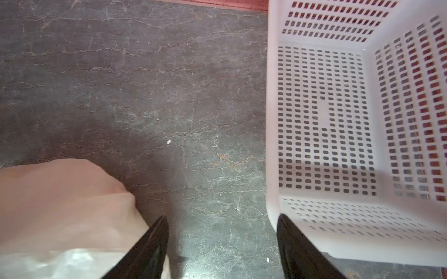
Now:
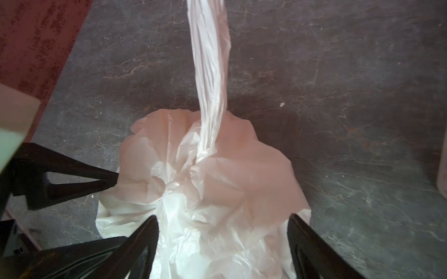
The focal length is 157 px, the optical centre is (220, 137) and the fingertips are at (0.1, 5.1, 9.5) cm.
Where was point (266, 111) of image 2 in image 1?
[155, 150]
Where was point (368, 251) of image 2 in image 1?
[242, 247]
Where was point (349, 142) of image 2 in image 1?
[221, 166]
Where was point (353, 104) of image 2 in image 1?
[221, 135]
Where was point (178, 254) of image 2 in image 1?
out of view
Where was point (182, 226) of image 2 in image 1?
out of view
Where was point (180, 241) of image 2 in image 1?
out of view
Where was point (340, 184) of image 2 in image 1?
[219, 202]
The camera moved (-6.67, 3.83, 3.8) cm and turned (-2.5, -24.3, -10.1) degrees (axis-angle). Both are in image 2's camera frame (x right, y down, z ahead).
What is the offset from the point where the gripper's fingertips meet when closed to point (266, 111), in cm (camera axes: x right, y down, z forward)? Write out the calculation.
In image 1: (155, 150)
Lens distortion: small
Corrected for the turn = (155, 150) rotated by (2.5, 24.3, 10.1) degrees = (224, 137)
Disparity in x = 224 - 266 = -42 px
Pixels from centre = 224 - 220 = 4 px
Depth = (focal length * move right - pixels from centre * move ahead) / disparity = (157 * (-6.67) - 4 * 3.8) / (-42) = (-1047.19 - 15.2) / (-42) = -1062.39 / (-42) = 25.3 cm
Right of the camera: about 7.4 cm
Down from the camera: about -3.9 cm
From the fingertips = (right, down, depth) - fingertips = (7.4, -3.9, 25.3) - (0.1, 5.1, 9.5) = (7.3, -9.0, 15.8) cm
Between the fingers? no
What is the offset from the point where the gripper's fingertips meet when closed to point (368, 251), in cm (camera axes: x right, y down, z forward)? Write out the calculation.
In image 1: (242, 247)
Lens distortion: small
Corrected for the turn = (242, 247) rotated by (2.5, 24.3, 10.1) degrees = (294, 259)
Disparity in x = 294 - 368 = -74 px
Pixels from centre = 294 - 220 = 74 px
Depth = (focal length * move right - pixels from centre * move ahead) / disparity = (157 * (-6.67) - 74 * 3.8) / (-74) = (-1047.19 - 281.2) / (-74) = -1328.39 / (-74) = 18.0 cm
Right of the camera: about 17.0 cm
Down from the camera: about 12.3 cm
From the fingertips = (right, down, depth) - fingertips = (17.0, 12.3, 18.0) - (0.1, 5.1, 9.5) = (16.9, 7.2, 8.5) cm
Between the fingers? no
